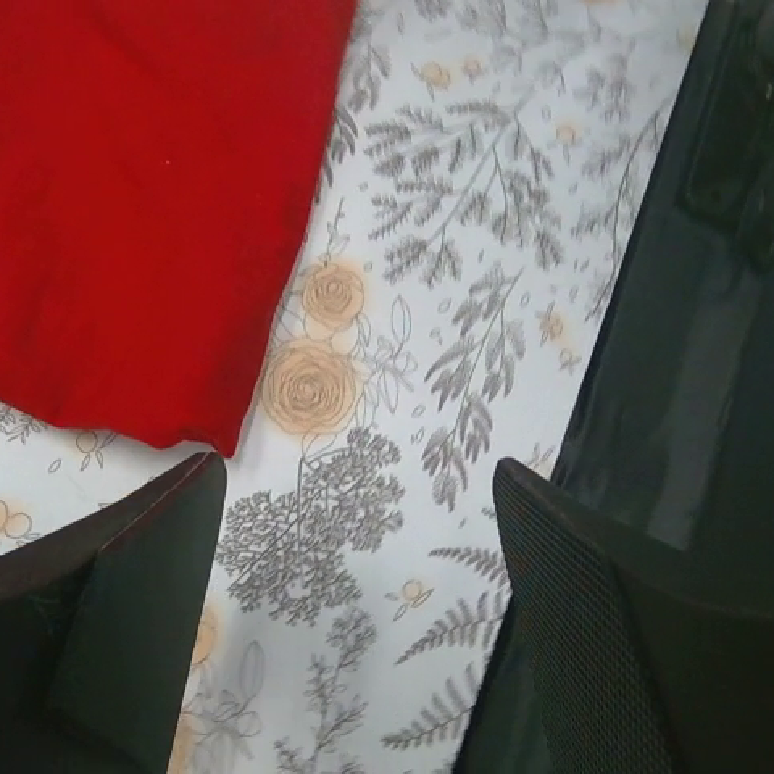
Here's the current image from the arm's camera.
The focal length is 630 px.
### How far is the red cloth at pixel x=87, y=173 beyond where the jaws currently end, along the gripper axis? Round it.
About 6in.

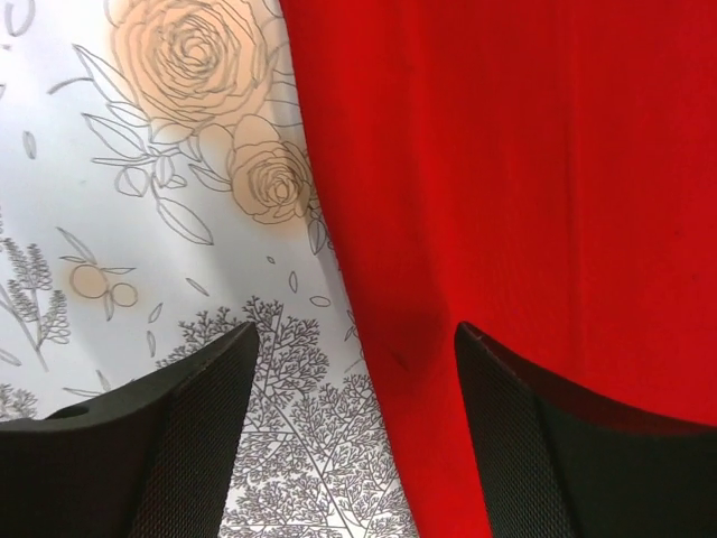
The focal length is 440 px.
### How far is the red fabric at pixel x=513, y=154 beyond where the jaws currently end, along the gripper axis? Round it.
About 2in.

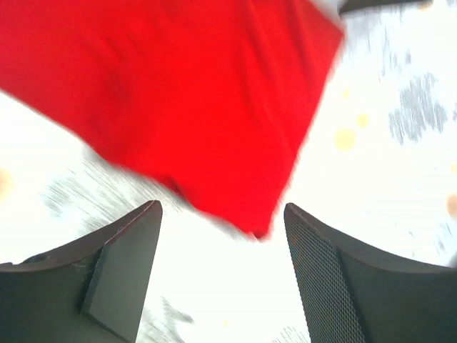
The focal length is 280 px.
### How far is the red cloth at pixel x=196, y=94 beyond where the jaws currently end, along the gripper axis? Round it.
About 5in.

